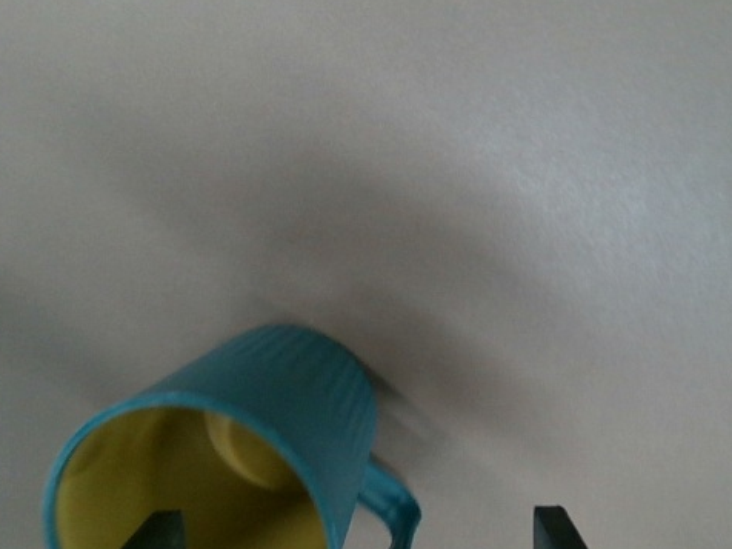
<question>Give the along-axis distance from the fingertip plane to the cup near (288, 394). (in cm)</question>
<answer>1.9 cm</answer>
<question>Estimate the straight-line distance from the gripper tips to the small handle near (391, 543). (in cm)</question>
<answer>9.2 cm</answer>
<question>Tell me how to nudge the arm so it's aiming right at the cup near (288, 394). (in cm)</question>
<answer>left by 2.2 cm, then up by 3.0 cm</answer>
